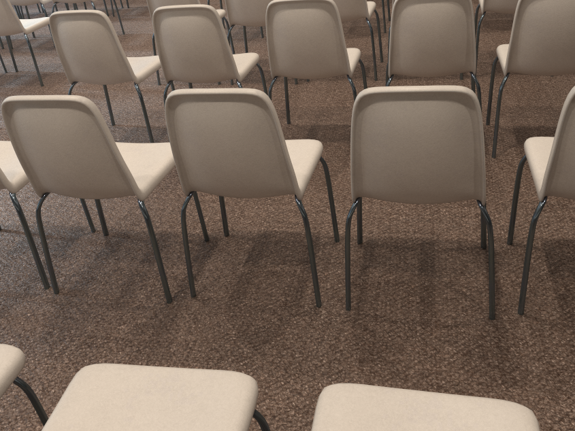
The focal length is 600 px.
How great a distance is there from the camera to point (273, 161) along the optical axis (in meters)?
1.97

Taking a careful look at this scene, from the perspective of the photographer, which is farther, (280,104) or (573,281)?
(280,104)

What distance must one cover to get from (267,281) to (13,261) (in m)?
1.20

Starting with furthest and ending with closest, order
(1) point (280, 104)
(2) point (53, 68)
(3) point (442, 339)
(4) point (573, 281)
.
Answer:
(2) point (53, 68) → (1) point (280, 104) → (4) point (573, 281) → (3) point (442, 339)

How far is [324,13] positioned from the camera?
2835 mm

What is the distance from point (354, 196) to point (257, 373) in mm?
665

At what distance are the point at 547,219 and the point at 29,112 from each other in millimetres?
2110

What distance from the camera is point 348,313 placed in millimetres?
2243

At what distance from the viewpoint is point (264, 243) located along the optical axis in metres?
2.67

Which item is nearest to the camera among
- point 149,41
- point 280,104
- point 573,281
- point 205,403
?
point 205,403

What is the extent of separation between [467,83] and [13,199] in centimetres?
294

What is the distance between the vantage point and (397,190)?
192 centimetres

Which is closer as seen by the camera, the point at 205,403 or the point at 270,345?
the point at 205,403

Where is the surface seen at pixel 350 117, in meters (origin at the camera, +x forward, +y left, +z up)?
(3.71, -0.40, 0.61)

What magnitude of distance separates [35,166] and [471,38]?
79.7 inches

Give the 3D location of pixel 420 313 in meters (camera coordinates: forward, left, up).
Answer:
(2.20, -0.48, -0.35)

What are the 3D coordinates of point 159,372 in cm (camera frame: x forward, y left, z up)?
(147, 30, -36)

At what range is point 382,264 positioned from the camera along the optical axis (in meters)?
2.45

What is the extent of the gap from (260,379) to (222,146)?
0.77 m

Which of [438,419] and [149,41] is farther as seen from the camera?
[149,41]

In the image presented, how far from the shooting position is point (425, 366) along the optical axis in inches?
78.7

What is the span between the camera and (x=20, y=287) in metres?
2.59

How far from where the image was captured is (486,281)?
2.31 m
